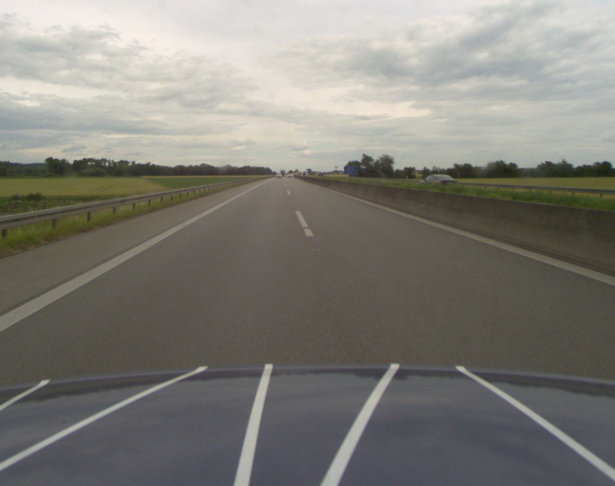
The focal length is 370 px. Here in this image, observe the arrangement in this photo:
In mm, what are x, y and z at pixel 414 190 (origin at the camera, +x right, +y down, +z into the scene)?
(4344, -2224, 15860)

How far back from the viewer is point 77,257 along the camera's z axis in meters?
7.58

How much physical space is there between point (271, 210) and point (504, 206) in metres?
9.88

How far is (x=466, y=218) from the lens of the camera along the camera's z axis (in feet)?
33.4

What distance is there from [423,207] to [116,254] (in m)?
9.58

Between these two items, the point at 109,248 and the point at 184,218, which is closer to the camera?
the point at 109,248

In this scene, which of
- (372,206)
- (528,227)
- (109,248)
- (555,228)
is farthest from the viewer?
(372,206)

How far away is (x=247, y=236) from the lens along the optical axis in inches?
384

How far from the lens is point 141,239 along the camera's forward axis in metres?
9.60

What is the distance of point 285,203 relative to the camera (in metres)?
20.0

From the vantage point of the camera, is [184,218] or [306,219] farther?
[184,218]

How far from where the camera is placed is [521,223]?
8.01m

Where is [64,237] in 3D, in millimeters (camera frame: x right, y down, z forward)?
(-6558, -119, 9544)

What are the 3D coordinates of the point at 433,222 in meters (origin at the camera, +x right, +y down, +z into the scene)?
(3.74, -0.69, 11.79)

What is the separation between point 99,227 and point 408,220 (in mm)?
9937

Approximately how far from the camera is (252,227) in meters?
11.4

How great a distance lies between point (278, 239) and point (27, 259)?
18.2 ft

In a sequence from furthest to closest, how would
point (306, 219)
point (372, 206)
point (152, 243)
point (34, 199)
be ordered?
point (34, 199) > point (372, 206) > point (306, 219) > point (152, 243)

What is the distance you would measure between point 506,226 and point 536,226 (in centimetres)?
90

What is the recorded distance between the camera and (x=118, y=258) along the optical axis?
24.5 feet

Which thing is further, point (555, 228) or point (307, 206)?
point (307, 206)

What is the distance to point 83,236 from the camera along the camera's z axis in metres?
10.2

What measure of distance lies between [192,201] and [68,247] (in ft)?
46.6
